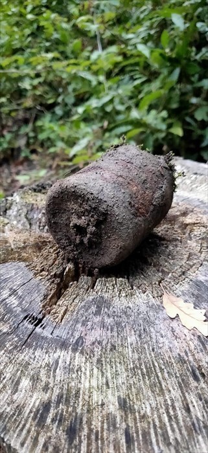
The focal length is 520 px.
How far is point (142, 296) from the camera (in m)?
0.390
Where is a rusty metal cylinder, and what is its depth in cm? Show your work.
Position in the image: (109, 205)
Edges: (59, 245), (168, 160)
Size in pixels = √((168 − 59)² + (245 − 160)²) = 138 px
Real size ≈ 11.0 cm
Distance from the camera = focal length × real size / size in pixels = 520 × 11.0 / 138 = 41.4 cm
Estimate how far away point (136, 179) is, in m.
0.422
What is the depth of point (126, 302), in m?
0.382
